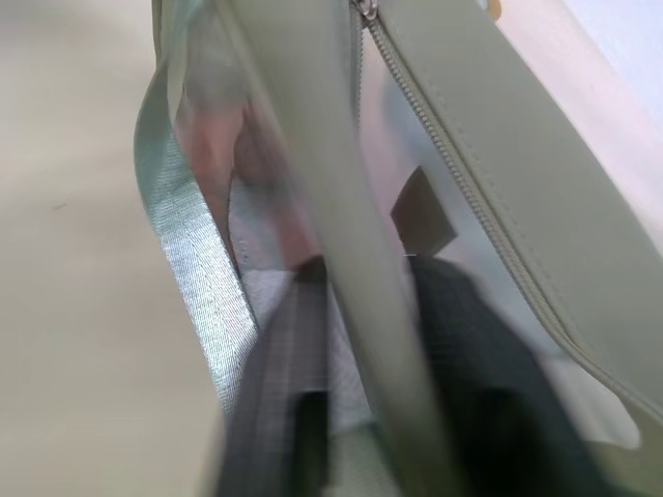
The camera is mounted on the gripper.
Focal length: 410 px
does the surface at column 239, row 28 exceed 200 mm in distance from the camera
(A) Yes
(B) No
(B) No

Please tell me the depth of the surface at column 509, row 200 as seen from the camera.
(A) 51 mm
(B) 85 mm
(B) 85 mm

In this picture, how far from the camera is the surface at column 491, row 197?
(A) 13 mm
(B) 24 mm
(C) 82 mm
(D) 44 mm
(C) 82 mm

what is distance of the surface at column 573, row 352 to the camera
(A) 118 mm
(B) 77 mm
(C) 280 mm
(D) 182 mm
(B) 77 mm

How far off is the surface at column 472, row 295 from whoever took this picture?
(A) 218 mm
(B) 122 mm
(C) 38 mm
(D) 68 mm
(D) 68 mm

depth of the surface at column 509, row 191
(A) 86 mm
(B) 59 mm
(A) 86 mm

